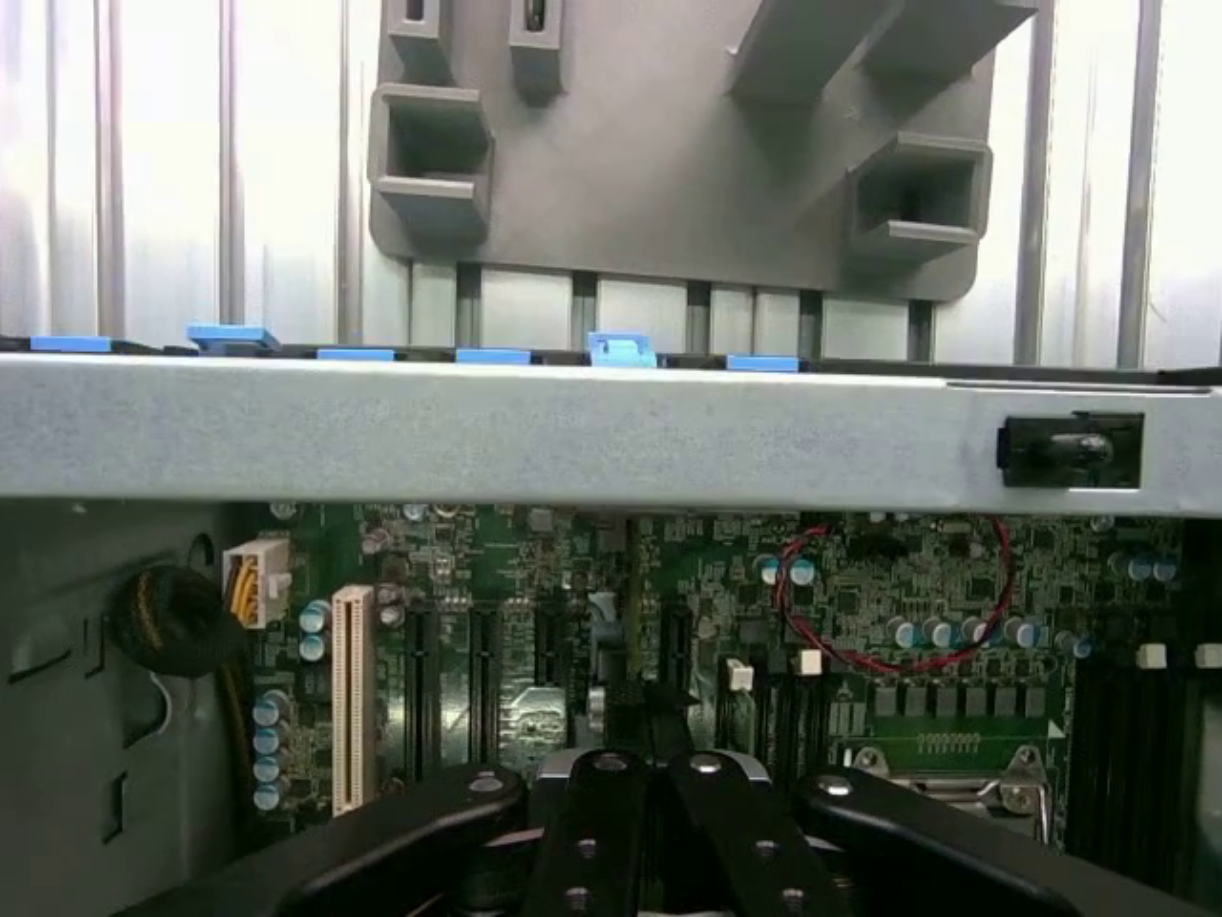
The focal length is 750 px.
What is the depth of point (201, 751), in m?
0.221
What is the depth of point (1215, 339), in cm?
27.3
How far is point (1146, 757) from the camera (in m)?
0.256
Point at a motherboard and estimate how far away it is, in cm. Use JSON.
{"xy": [503, 619], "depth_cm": 24.3}
